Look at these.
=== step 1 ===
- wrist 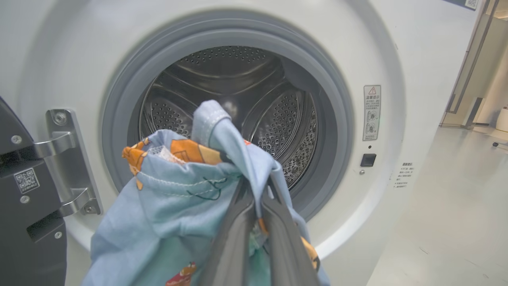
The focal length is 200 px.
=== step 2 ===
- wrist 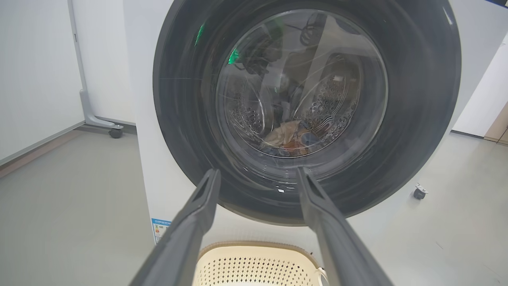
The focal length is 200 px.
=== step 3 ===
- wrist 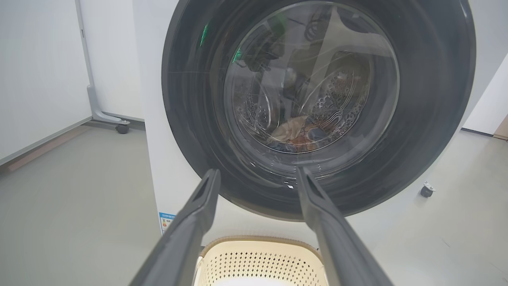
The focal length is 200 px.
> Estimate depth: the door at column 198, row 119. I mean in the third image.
316 mm
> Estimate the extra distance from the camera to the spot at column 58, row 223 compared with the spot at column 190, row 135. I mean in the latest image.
167 mm
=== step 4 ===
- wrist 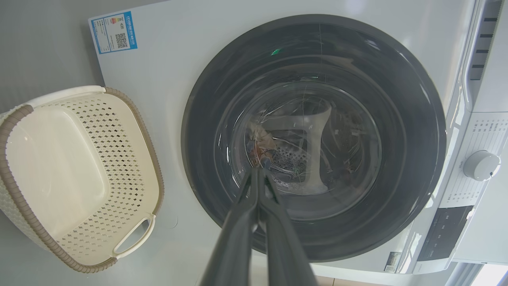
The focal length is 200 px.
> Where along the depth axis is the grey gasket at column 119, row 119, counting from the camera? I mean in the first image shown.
185 mm
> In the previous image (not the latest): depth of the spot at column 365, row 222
400 mm
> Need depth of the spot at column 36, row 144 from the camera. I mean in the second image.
683 mm
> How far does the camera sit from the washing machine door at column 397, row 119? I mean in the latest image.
280 mm
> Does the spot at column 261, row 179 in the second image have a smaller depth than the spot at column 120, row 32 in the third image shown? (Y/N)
Y
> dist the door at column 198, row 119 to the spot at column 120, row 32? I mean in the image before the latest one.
692 mm
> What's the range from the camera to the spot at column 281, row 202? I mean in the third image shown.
389 mm
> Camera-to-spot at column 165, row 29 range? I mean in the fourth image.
312 mm
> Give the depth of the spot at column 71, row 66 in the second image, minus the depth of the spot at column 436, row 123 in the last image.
484 mm
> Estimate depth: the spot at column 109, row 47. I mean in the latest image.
346 mm
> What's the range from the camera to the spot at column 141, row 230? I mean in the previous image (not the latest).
522 mm
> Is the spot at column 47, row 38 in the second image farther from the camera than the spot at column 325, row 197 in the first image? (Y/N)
Y
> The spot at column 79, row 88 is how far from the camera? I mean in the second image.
810 mm
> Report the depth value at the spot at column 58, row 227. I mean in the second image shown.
485 mm
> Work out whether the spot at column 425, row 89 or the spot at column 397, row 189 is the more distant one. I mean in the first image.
the spot at column 397, row 189
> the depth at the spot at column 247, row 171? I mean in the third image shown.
371 mm
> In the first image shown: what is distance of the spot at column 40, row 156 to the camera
158 mm
